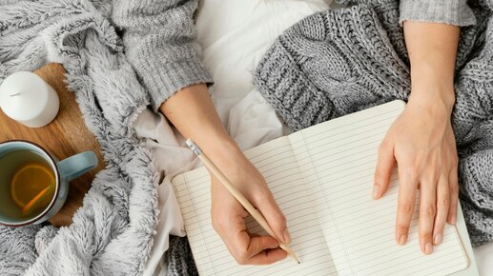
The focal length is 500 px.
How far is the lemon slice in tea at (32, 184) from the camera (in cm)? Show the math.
Edges: (32, 162), (32, 208)
Physical span ~ 6.9 cm
Apparent span = 208 - 162 = 46 px
Depth = focal length * physical span / apparent span = 500 * 6.9 / 46 = 75.0 cm
